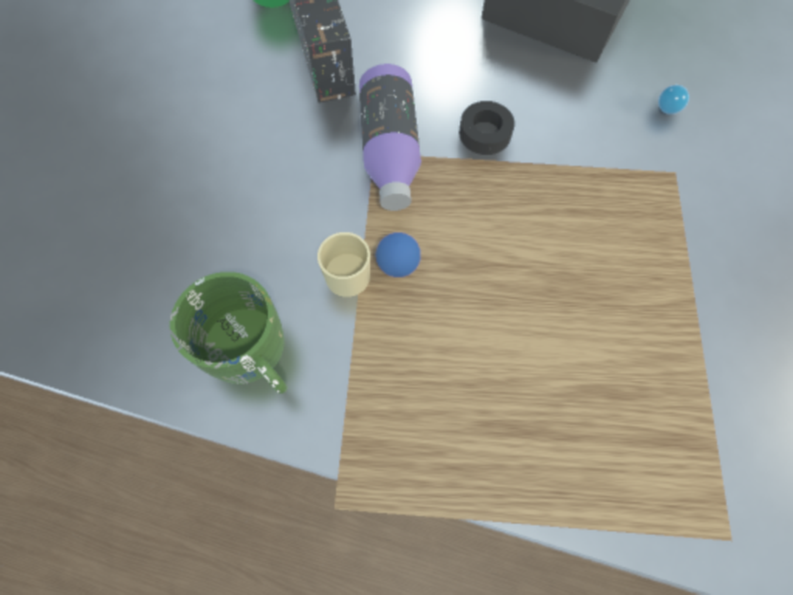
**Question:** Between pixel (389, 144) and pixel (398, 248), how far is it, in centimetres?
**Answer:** 10.6

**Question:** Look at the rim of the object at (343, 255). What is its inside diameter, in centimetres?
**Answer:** 4.3

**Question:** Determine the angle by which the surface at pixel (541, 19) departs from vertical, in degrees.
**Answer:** 0

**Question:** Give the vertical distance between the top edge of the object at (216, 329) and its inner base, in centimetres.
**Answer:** 6.5

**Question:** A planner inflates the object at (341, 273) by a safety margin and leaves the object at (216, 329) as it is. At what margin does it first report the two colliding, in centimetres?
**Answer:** 5.2

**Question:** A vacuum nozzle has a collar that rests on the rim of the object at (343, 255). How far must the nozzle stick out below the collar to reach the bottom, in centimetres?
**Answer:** 3.6

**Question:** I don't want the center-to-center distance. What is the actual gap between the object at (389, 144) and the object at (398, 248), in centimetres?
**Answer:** 3.3

